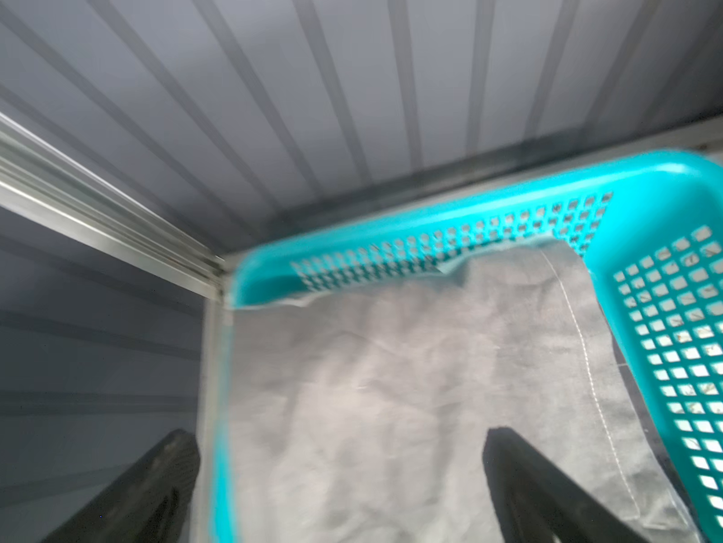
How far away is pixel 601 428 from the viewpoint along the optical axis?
19.8 cm

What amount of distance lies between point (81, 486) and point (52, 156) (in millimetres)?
271

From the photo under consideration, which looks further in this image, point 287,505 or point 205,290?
point 205,290

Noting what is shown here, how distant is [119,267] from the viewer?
31.8 centimetres

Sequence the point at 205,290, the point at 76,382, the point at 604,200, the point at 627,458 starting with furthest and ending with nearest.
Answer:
the point at 205,290, the point at 76,382, the point at 604,200, the point at 627,458

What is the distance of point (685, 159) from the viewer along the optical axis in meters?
0.21

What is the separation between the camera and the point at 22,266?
9.14 inches

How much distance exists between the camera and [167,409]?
34.2cm

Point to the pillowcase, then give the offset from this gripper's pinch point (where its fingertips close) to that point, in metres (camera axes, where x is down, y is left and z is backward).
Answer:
(396, 377), offset (0.021, -0.033, -0.128)

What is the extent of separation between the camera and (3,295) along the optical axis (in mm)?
217

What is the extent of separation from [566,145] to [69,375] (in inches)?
20.75

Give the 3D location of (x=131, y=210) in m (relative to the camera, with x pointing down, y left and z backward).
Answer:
(-0.063, 0.252, -0.312)

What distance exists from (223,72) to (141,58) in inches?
2.08

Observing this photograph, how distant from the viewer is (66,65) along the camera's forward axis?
18.9cm

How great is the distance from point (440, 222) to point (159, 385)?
1.152ft

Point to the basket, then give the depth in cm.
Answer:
[655, 174], 21.1 cm

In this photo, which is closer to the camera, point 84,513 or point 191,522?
point 84,513

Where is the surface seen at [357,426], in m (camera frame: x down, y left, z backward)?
(0.103, 0.004, -0.217)

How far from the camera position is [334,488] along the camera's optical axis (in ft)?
0.68
